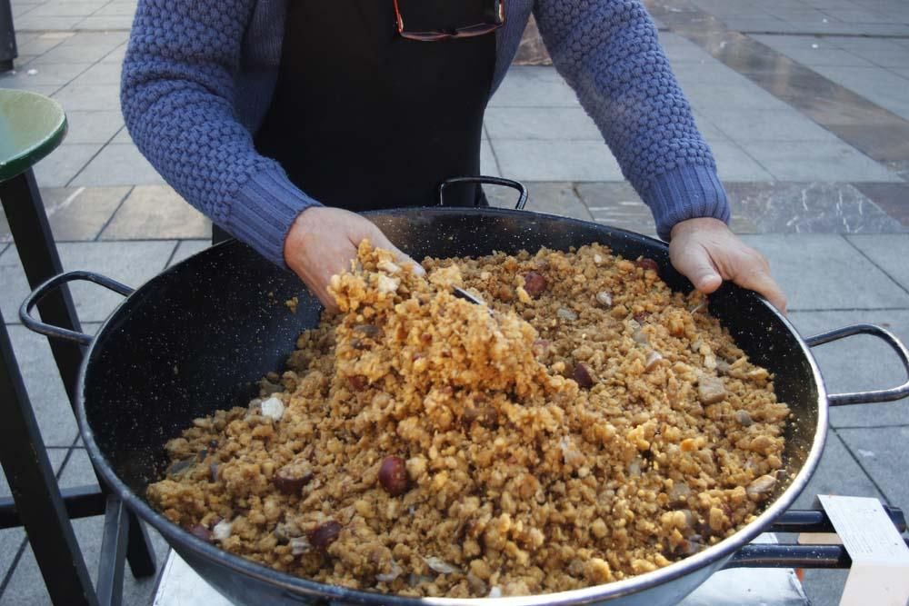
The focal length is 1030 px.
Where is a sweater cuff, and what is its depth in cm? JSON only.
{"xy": [267, 213], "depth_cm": 103.4}
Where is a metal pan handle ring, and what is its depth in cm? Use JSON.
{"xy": [57, 284], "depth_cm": 108.2}
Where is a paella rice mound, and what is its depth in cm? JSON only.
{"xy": [488, 433], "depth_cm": 92.9}
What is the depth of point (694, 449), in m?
0.986
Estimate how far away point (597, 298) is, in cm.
119.1
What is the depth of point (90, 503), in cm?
137.4
